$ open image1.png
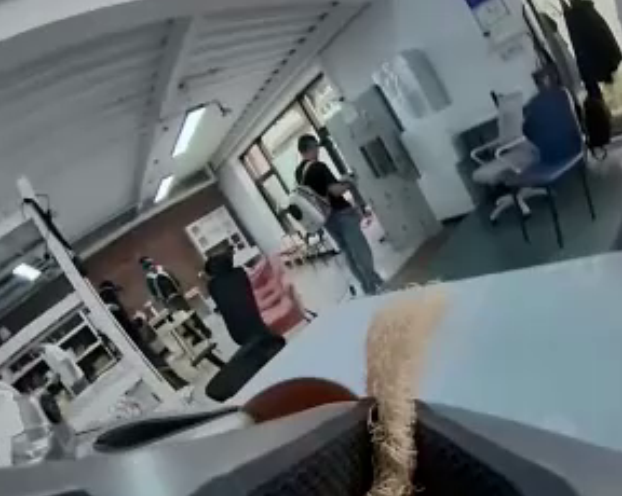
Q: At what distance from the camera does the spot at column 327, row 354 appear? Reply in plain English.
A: Looks like 1.9 ft.
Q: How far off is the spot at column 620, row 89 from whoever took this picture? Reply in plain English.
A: I'd estimate 6.0 ft.
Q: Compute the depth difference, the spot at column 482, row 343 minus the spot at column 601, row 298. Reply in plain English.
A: Around 0.3 ft, I think.
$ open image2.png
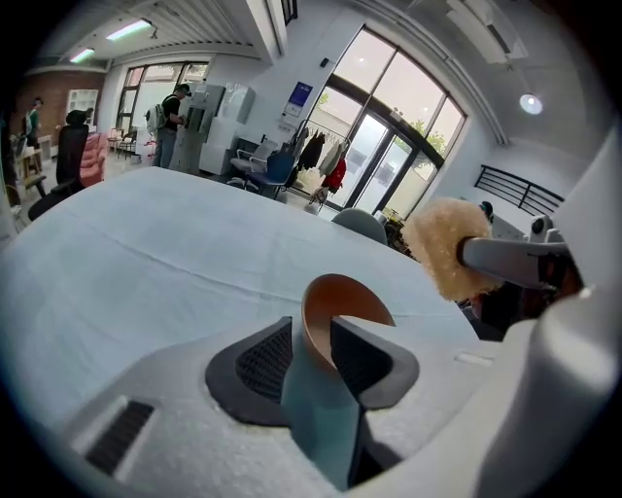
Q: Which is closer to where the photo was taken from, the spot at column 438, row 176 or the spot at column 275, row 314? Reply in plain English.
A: The spot at column 275, row 314, by the look of it.
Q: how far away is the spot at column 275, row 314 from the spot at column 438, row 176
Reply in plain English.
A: Roughly 16.0 ft.
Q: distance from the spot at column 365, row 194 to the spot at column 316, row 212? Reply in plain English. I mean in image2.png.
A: About 5.1 ft apart.
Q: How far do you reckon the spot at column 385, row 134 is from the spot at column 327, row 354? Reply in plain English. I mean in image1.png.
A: Straight line: 9.6 ft.
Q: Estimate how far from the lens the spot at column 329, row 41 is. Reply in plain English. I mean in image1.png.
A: The spot at column 329, row 41 sits about 11.6 ft away.
